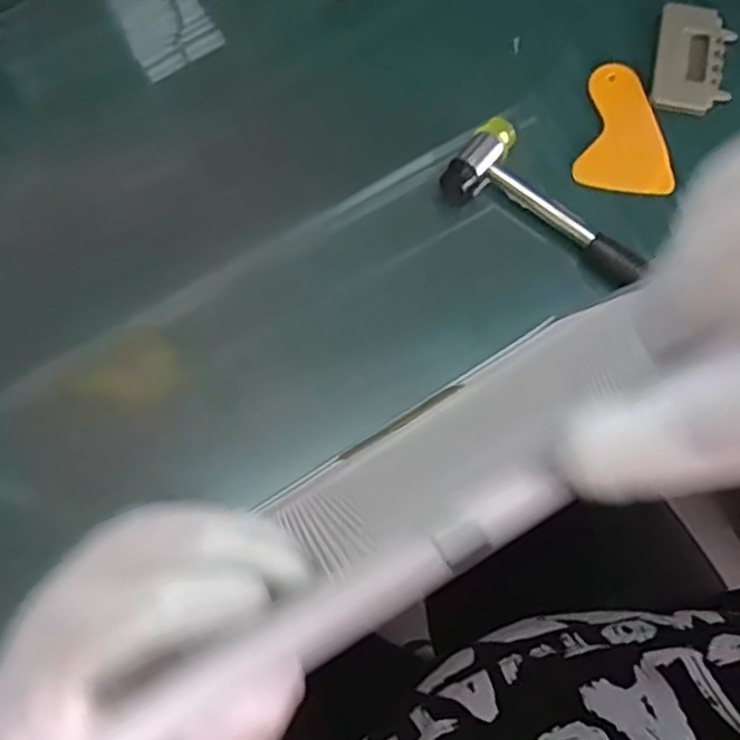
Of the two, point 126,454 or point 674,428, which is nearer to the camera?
point 674,428

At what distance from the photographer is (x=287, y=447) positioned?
1073mm

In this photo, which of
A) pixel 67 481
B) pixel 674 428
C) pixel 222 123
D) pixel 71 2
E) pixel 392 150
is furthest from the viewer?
pixel 392 150

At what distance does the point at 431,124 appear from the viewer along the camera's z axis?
3.398 ft

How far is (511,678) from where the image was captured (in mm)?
296

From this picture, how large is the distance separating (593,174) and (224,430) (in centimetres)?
64.6

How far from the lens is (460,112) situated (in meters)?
1.01

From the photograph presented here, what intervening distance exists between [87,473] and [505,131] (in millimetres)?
676

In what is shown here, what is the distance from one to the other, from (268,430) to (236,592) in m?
0.89

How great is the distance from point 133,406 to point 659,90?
0.71m

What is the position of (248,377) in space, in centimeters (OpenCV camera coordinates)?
(-16.2, 1.6, 101.9)

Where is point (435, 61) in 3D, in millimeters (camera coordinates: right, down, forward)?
(82, -369, 983)

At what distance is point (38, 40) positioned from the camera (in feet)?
2.21

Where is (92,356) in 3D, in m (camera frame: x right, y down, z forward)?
(-0.344, -0.011, 0.952)

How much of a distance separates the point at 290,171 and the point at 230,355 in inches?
9.57

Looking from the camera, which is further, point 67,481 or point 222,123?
point 67,481

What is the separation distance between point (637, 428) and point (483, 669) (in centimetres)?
20.6

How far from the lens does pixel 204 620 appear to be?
0.546ft

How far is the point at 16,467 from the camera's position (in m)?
0.91

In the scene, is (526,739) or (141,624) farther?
(526,739)

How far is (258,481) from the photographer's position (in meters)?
1.08

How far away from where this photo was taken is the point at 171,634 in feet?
0.53

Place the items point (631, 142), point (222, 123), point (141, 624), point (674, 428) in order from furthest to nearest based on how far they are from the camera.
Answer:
point (222, 123)
point (631, 142)
point (141, 624)
point (674, 428)
